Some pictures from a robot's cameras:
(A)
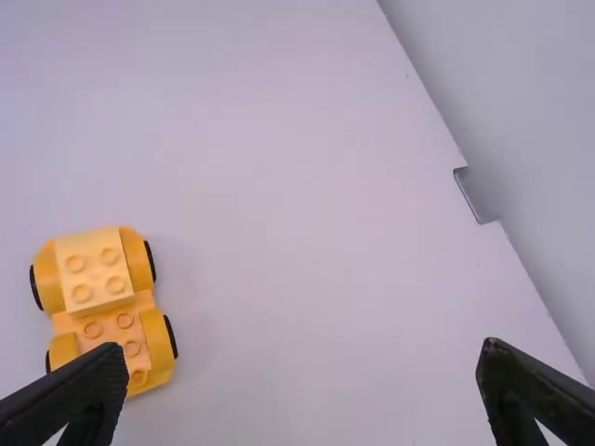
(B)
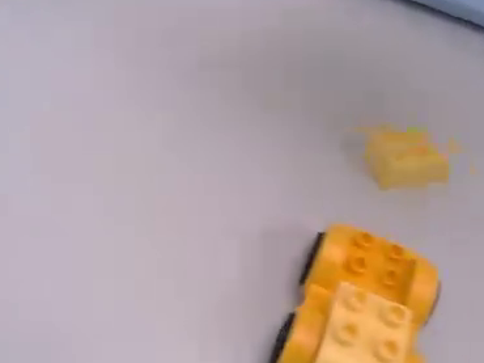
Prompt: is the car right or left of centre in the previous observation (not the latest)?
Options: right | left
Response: left

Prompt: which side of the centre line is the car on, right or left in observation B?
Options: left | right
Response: right

